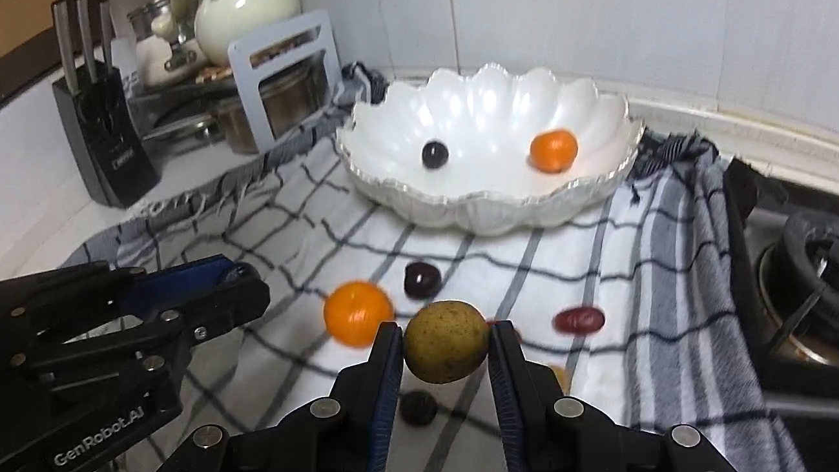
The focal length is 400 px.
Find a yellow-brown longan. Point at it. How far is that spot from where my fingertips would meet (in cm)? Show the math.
Where the fingertips would meet: pixel (448, 334), depth ≈ 12.9 cm
Yellow-brown longan: pixel (445, 341), depth ≈ 11.1 cm
Ahead = object depth - fingertip depth = 11.1 - 12.9 = -1.8 cm
Right of the fingertips ≈ -0.1 cm
Down from the fingertips ≈ -0.3 cm
Straight-line distance = √(ahead² + right² + down²) = √((-1.8)² + (-0.1)² + (-0.3)²) = 1.8 cm
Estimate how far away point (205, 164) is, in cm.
53.4
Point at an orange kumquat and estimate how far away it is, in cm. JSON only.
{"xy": [356, 313], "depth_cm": 23.6}
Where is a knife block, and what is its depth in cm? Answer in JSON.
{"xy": [106, 142], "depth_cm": 41.4}
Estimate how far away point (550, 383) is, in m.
0.087
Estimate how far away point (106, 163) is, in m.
0.418
